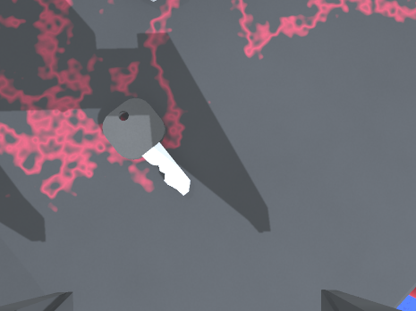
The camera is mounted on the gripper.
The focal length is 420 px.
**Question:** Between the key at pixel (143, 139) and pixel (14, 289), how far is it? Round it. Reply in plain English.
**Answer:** Pixel (14, 289) and the key at pixel (143, 139) sit about 7 cm from each other.

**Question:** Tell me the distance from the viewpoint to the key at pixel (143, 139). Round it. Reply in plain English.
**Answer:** From where the picture was taken, the key at pixel (143, 139) is about 17 cm away.

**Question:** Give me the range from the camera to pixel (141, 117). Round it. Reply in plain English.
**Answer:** Looking through the camera, pixel (141, 117) is about 17 cm away.

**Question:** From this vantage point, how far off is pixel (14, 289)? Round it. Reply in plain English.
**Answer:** The camera is separated from pixel (14, 289) by 16 cm.

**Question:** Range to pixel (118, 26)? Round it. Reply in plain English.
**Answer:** Looking through the camera, pixel (118, 26) is about 18 cm away.

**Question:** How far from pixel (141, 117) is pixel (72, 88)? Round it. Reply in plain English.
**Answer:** The segment joining pixel (72, 88) and pixel (141, 117) has a length of 3 cm.

